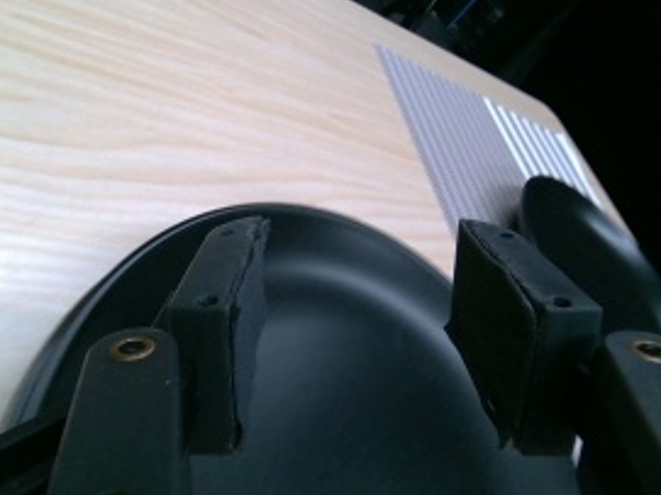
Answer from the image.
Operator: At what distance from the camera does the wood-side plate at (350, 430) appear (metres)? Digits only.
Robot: 0.199
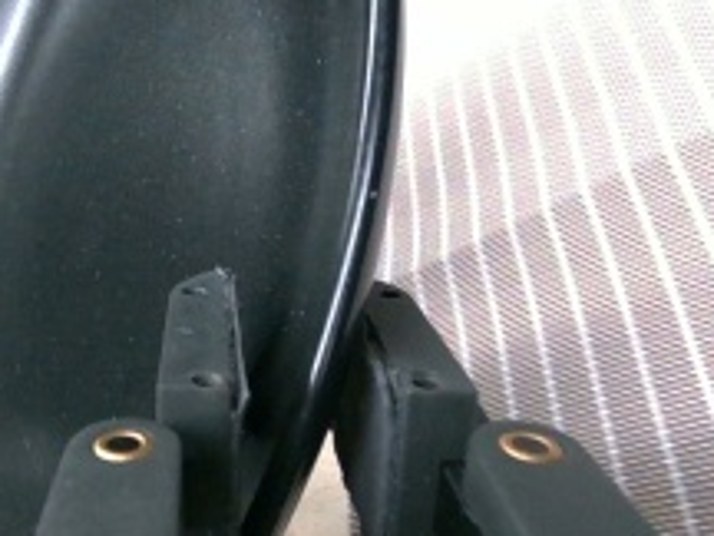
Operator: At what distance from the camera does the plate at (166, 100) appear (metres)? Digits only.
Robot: 0.177
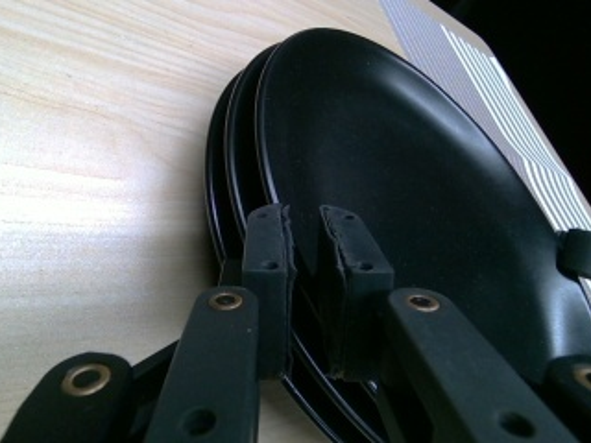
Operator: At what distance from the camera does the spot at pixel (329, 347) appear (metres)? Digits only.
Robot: 0.087
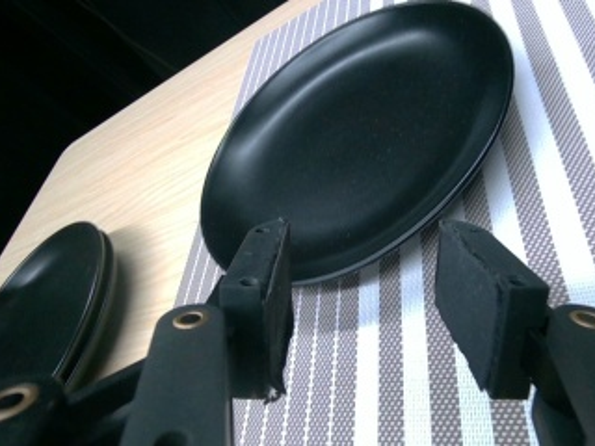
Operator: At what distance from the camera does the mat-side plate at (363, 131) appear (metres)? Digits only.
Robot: 0.265
